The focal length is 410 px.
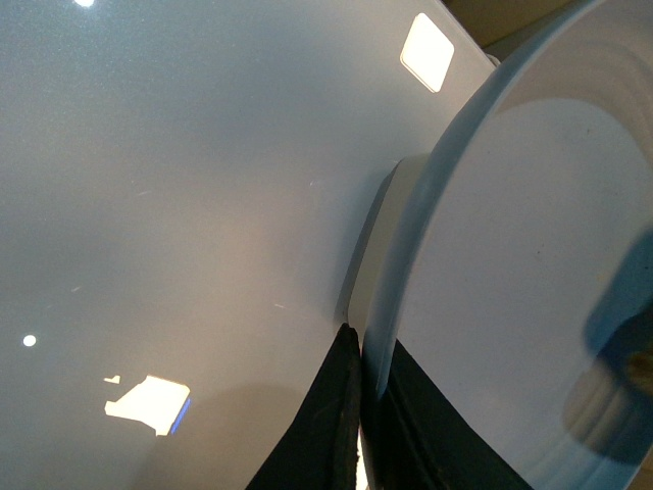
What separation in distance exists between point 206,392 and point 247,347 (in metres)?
0.059

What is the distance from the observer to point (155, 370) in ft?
1.244

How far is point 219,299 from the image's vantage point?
0.412 metres

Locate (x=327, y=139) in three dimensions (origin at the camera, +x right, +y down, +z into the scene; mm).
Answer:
(1, -130, 476)

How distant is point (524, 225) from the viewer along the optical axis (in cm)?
13.7

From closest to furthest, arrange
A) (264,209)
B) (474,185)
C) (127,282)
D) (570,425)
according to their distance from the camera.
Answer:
1. (474,185)
2. (570,425)
3. (127,282)
4. (264,209)

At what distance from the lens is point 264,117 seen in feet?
1.427

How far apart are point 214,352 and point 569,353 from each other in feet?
1.065

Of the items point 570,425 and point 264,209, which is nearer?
point 570,425

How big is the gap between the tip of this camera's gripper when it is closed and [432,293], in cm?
2.9

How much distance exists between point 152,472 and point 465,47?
675 millimetres

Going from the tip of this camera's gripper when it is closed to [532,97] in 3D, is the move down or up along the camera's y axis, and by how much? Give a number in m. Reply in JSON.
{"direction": "up", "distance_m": 0.068}

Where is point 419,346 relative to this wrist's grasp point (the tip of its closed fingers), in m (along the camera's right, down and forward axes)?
(0.019, 0.007, 0.020)

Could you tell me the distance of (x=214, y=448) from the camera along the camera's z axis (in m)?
0.410

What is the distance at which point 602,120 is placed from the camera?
144 millimetres

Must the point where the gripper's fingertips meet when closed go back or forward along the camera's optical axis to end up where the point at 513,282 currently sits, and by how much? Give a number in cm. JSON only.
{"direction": "forward", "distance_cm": 3.9}

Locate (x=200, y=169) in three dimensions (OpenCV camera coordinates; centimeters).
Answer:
(-12.3, -7.9, 40.0)

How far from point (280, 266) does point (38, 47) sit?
0.284m

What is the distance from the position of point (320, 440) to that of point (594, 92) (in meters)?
0.142

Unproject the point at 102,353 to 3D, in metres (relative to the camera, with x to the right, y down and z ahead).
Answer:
(-0.196, 0.091, 0.356)

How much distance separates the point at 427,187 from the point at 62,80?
371mm

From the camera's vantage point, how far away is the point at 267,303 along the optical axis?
439 millimetres

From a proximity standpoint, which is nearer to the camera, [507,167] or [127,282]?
[507,167]

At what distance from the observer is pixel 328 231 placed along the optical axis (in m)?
0.478

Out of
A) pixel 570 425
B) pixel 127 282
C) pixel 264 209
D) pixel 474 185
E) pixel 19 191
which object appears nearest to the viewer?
pixel 474 185

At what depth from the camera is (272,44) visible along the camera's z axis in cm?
43.8
